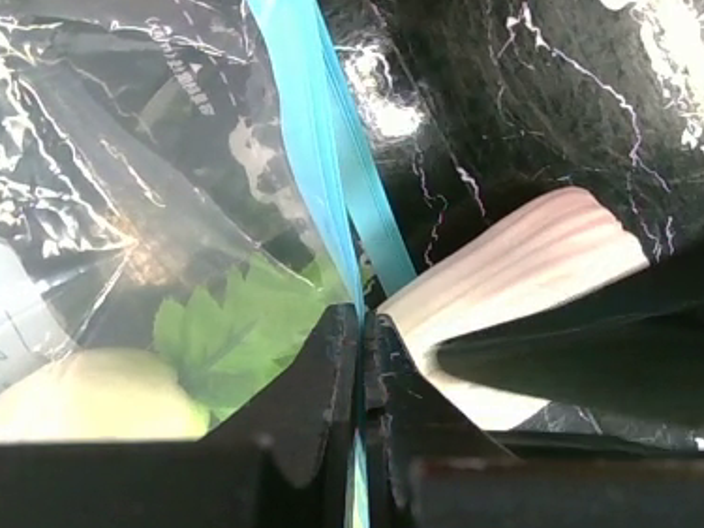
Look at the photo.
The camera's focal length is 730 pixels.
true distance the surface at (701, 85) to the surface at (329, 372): 21 cm
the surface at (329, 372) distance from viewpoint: 10 cm
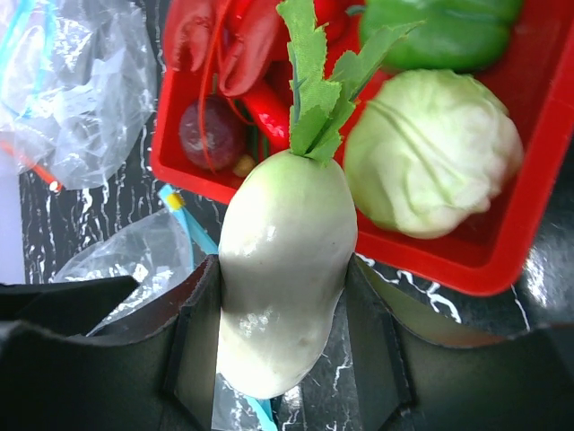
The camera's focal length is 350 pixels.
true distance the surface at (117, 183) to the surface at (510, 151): 46 cm
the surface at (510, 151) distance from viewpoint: 17 cm
